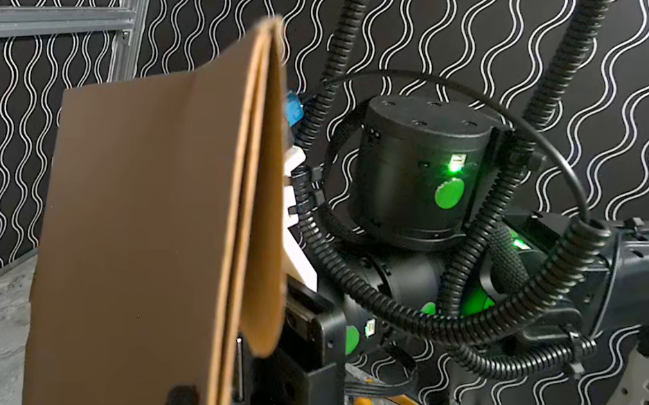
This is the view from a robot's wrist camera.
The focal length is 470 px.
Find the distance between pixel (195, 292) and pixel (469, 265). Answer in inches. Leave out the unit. 7.9
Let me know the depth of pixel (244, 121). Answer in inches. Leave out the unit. 3.0
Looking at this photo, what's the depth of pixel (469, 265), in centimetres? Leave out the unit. 26.4
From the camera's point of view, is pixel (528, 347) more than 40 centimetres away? no
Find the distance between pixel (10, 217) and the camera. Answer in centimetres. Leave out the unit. 68.6
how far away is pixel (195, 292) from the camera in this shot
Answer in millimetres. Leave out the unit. 85
